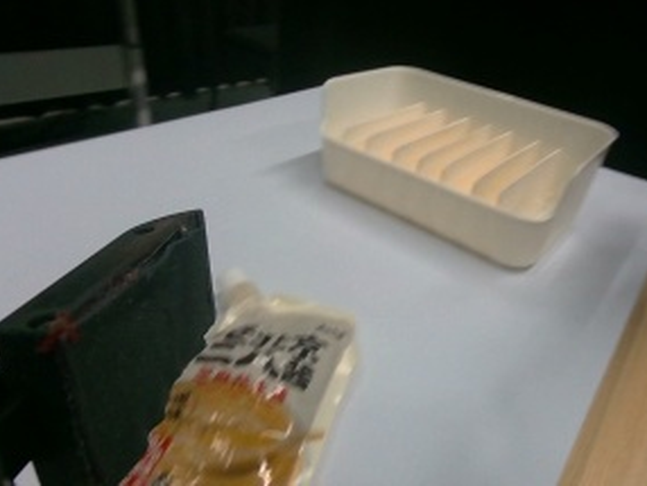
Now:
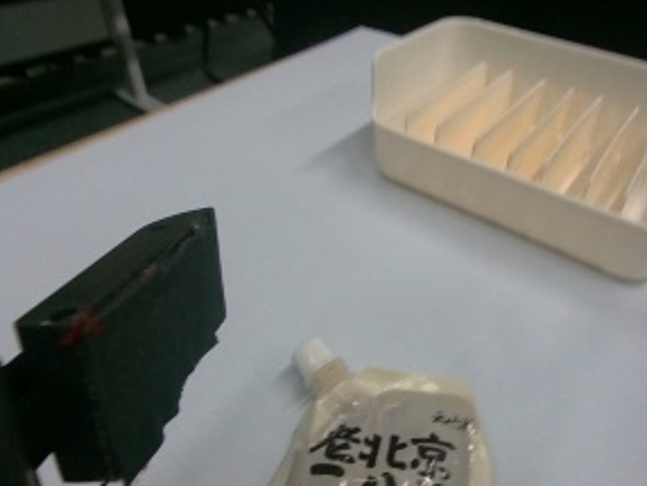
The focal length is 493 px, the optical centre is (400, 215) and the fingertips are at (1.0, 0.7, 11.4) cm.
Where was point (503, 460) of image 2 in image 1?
[370, 367]
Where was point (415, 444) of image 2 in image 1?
[297, 337]
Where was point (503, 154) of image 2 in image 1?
[416, 159]
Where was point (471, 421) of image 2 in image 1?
[347, 334]
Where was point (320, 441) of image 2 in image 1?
[222, 333]
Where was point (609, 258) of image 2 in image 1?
[494, 247]
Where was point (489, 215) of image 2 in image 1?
[406, 214]
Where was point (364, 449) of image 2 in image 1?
[255, 339]
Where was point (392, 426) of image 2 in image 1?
[282, 328]
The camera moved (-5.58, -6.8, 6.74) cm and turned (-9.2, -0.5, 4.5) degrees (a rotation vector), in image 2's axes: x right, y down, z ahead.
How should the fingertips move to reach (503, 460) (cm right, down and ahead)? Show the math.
Match in image 1: (370, 367)
Lens distortion: small
Without the rotation = (370, 367) rotated by (9.2, 0.5, -4.5) degrees = (384, 285)
Disparity in y = 285 - 460 = -175 px
Pixels from centre = 285 - 215 = 70 px
Depth = (focal length * move down - pixels from centre * move ahead) / disparity = (493 * (-6.8) - 70 * 6.74) / (-175) = (-3352.4 - 471.8) / (-175) = -3824.2 / (-175) = 21.9 cm
Right of the camera = (x - centre x) * depth / focal length = (503 - 400) * 21.9 / 493 = 4.6 cm
Down from the camera = (y - centre y) * depth / focal length = (460 - 215) * 21.9 / 493 = 10.9 cm
From the fingertips = (right, down, depth) - fingertips = (4.6, 10.9, 21.9) - (1.0, 0.7, 11.4) = (3.6, 10.2, 10.5) cm
Between the fingers? no
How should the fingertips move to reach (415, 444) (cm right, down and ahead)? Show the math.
Match in image 1: (297, 337)
Lens distortion: small
Without the rotation = (297, 337) rotated by (9.2, 0.5, -4.5) degrees = (311, 263)
Disparity in y = 263 - 444 = -181 px
Pixels from centre = 263 - 215 = 48 px
Depth = (focal length * move down - pixels from centre * move ahead) / disparity = (493 * (-6.8) - 48 * 6.74) / (-181) = (-3352.4 - 323.52) / (-181) = -3675.92 / (-181) = 20.3 cm
Right of the camera = (x - centre x) * depth / focal length = (415 - 400) * 20.3 / 493 = 0.6 cm
Down from the camera = (y - centre y) * depth / focal length = (444 - 215) * 20.3 / 493 = 9.4 cm
From the fingertips = (right, down, depth) - fingertips = (0.6, 9.4, 20.3) - (1.0, 0.7, 11.4) = (-0.4, 8.7, 8.9) cm
Between the fingers? no
